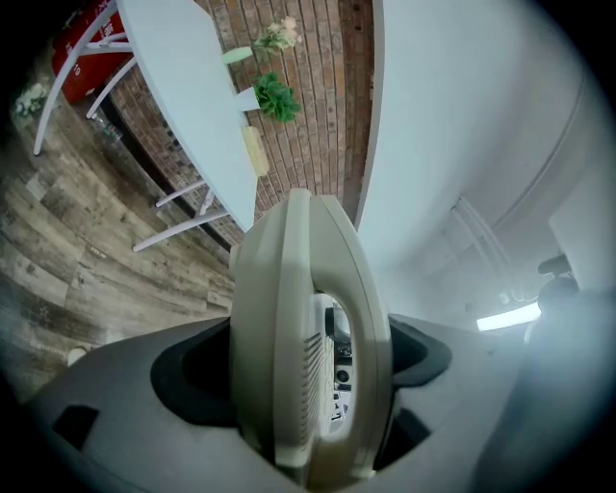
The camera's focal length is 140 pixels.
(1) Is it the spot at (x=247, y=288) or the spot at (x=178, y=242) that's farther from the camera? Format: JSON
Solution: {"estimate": "spot at (x=178, y=242)"}
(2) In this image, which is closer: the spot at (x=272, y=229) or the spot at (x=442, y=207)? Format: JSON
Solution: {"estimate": "spot at (x=272, y=229)"}
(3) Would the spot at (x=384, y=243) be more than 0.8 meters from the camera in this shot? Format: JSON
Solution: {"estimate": true}
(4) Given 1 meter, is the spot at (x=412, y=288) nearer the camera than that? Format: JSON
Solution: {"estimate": false}
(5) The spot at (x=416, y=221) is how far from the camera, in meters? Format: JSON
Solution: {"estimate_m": 1.53}
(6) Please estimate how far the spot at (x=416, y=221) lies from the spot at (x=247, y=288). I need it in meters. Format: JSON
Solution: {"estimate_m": 2.02}
